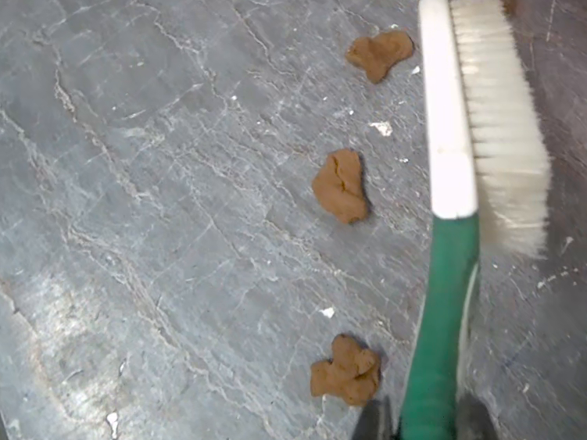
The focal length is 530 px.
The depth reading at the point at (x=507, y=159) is 11.1cm.
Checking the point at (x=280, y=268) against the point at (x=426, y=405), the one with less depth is the point at (x=426, y=405).
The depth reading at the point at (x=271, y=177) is 27.0cm.
